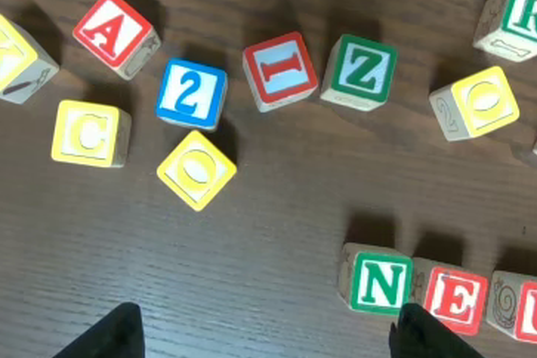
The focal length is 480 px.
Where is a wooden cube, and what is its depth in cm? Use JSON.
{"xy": [518, 27], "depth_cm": 24.9}
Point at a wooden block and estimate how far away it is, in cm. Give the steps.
Location: (114, 30)
Edges: (99, 58), (137, 14)
Size in the image = sqrt((137 - 99)^2 + (58 - 14)^2) = 58 px
Physical size: about 2.8 cm
Depth = focal length * physical size / size in the image = 480 * 2.8 / 58 = 23.2 cm
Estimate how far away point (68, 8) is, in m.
0.265
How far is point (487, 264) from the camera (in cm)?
27.4
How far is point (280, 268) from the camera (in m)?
0.268
